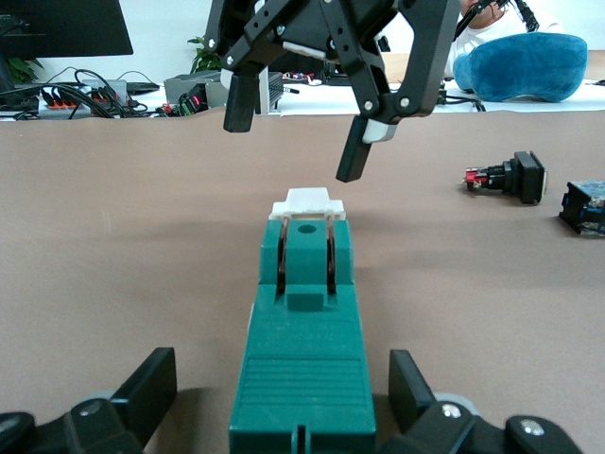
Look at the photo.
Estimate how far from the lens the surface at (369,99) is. 21.4cm
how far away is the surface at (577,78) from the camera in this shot 80.9cm
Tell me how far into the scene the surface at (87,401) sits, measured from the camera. 10.8cm
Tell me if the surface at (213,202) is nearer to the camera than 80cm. yes
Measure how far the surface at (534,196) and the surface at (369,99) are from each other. 19.2cm
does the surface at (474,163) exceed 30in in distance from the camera no
